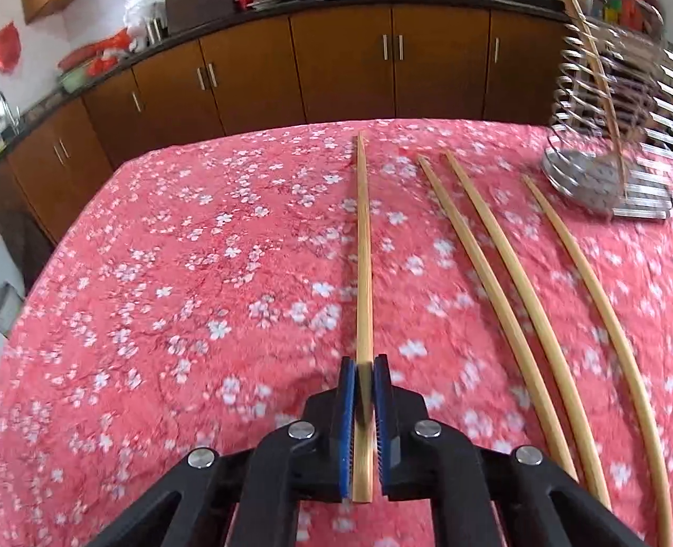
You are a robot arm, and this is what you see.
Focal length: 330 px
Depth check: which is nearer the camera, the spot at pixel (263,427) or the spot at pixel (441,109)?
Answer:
the spot at pixel (263,427)
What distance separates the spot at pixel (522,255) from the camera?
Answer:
around 0.152 m
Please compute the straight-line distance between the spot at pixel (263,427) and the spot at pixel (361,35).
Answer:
around 1.236 m
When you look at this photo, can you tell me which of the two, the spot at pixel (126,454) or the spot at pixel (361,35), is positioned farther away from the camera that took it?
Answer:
the spot at pixel (361,35)
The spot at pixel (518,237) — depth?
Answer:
around 0.161 m
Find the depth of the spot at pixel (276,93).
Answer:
around 1.137 m
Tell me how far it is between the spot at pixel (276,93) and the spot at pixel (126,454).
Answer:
around 1.305 m
